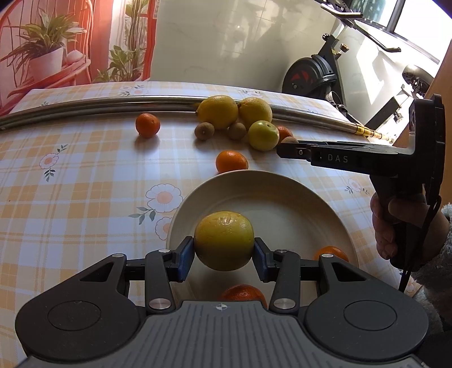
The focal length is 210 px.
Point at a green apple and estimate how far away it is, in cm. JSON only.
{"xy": [262, 133], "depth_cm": 29.0}
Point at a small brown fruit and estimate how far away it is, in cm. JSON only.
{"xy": [204, 130], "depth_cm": 28.6}
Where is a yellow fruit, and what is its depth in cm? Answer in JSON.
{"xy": [225, 234], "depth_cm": 13.1}
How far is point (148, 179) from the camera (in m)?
0.234
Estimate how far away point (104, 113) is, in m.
0.293
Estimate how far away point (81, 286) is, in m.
0.060
